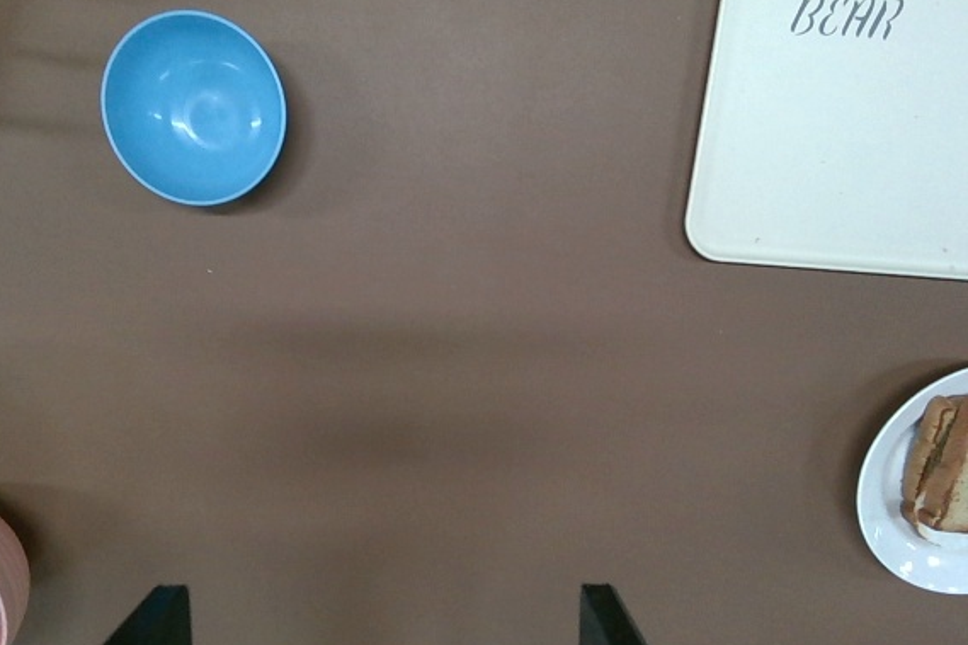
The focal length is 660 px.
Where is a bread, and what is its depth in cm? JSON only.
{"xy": [936, 473], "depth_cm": 56.1}
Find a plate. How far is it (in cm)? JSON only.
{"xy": [931, 567], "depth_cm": 60.6}
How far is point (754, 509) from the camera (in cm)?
61.4
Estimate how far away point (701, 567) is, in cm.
62.9
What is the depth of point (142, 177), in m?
0.50
